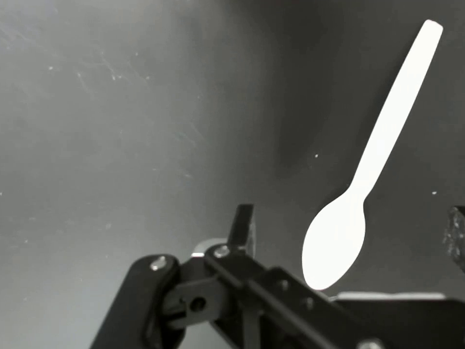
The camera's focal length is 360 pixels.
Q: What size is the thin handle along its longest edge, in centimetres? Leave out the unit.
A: 9.3
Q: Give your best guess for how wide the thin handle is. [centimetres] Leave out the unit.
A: 1.4
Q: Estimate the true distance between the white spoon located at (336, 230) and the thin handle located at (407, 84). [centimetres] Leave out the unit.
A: 8.7
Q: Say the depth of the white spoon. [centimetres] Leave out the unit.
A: 20.2
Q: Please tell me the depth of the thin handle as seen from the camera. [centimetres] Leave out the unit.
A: 17.8
